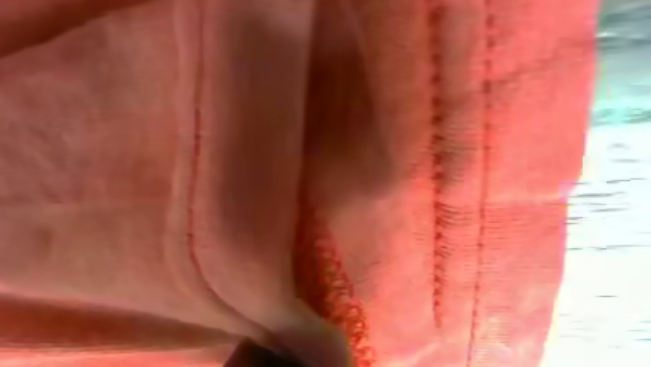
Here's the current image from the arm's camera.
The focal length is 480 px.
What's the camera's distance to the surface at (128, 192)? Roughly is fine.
8 centimetres
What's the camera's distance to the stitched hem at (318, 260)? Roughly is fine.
8 centimetres
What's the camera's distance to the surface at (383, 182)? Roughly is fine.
7 centimetres
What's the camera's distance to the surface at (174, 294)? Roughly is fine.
8 centimetres
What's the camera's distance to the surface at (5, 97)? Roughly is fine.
7 centimetres
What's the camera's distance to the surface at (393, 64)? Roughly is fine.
7 centimetres
